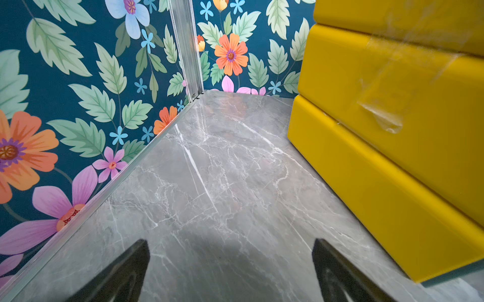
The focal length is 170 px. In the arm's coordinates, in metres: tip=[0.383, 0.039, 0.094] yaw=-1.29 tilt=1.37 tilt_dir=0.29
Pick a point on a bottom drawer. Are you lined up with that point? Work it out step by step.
Bottom drawer: pixel (431, 238)
Spot straight below the gripper: (236, 294)
Gap right in the picture: about 0.146 m
Gap up in the picture: about 0.017 m
Picture right, in the arm's axes = (cos(yaw), sin(yaw)) = (cos(-1.29), sin(-1.29)) = (0.277, -0.961)
Picture up, in the arm's axes = (-sin(yaw), cos(yaw)) = (0.961, 0.277)
Move = gap right * picture right + gap up * picture up = 0.146 * (0.277, -0.961) + 0.017 * (0.961, 0.277) = (0.057, -0.136) m
Target = tip + move = (0.383, 0.039) + (0.057, -0.136) = (0.440, -0.097) m
Length of the move = sqrt(0.057^2 + (-0.136)^2) = 0.147 m
Lined up (within 0.02 m)? 0.147 >= 0.02, so no
